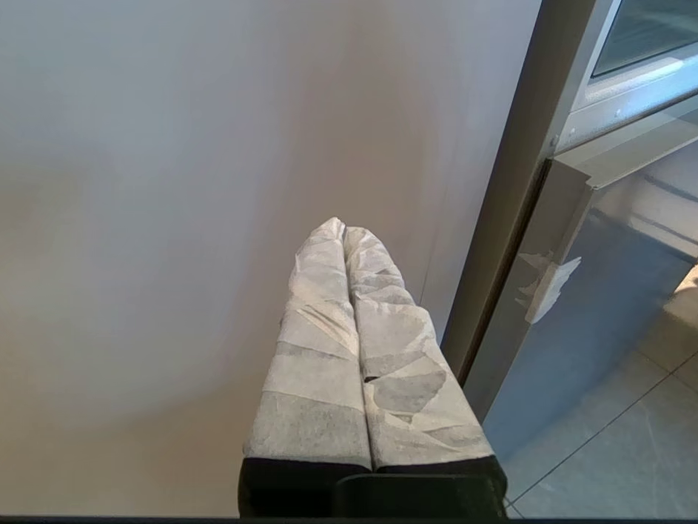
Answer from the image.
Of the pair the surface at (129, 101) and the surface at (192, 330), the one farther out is the surface at (192, 330).
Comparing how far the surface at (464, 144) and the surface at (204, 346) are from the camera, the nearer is the surface at (204, 346).
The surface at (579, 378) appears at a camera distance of 0.99 meters.
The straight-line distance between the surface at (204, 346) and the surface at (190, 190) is 0.15 meters.
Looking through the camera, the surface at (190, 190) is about 0.29 meters away.
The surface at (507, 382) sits 0.69 meters from the camera.
